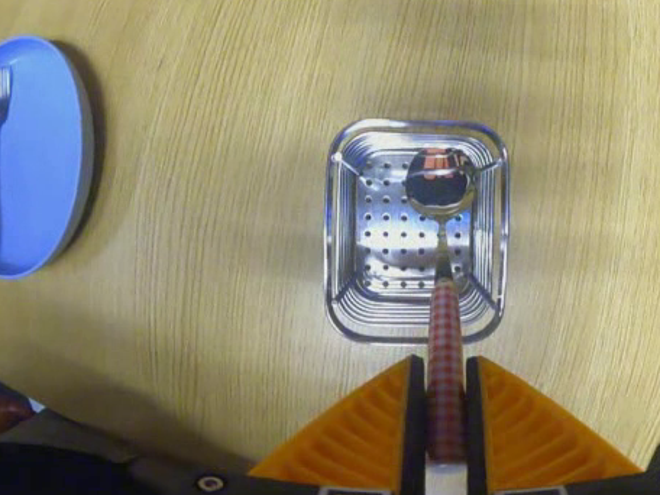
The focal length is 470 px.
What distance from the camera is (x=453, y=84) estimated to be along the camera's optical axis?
0.878ft

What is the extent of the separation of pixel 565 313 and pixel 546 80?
171mm

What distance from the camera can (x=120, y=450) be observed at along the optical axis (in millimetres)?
353

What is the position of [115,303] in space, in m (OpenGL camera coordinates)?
(-0.163, -0.053, -0.331)

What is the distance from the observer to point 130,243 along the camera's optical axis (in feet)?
1.056

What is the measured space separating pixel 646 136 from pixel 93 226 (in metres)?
0.394

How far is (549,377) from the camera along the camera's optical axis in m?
0.275

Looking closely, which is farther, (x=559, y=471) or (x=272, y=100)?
(x=272, y=100)

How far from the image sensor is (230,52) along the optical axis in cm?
29.5

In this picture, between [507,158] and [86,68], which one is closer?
[507,158]

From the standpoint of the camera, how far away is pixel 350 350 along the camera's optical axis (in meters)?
0.298

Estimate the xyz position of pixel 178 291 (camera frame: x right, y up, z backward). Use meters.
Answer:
(-0.106, -0.037, -0.318)

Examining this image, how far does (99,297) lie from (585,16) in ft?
1.372

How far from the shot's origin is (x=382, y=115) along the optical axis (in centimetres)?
27.8

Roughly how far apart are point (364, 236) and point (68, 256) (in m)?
0.236

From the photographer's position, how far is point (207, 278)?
0.312 meters

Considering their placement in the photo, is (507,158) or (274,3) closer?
(507,158)

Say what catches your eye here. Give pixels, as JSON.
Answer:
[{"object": "wire cutlery holder", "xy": [350, 242]}]
